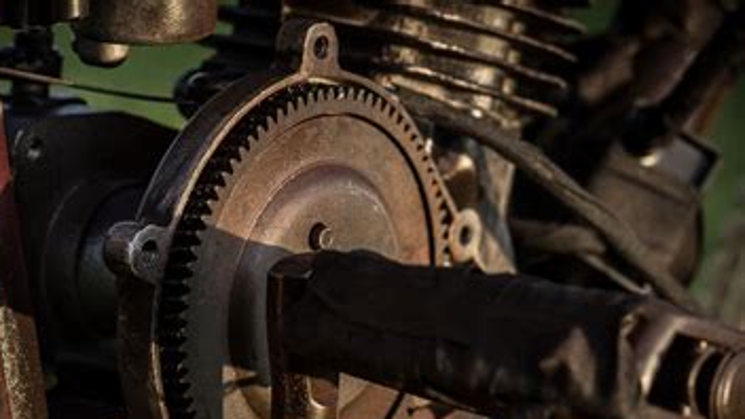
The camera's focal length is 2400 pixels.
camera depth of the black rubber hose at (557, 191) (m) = 0.680
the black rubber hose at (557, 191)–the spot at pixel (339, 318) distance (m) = 0.146
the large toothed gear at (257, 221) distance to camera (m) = 0.608
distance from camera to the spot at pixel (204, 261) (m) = 0.598
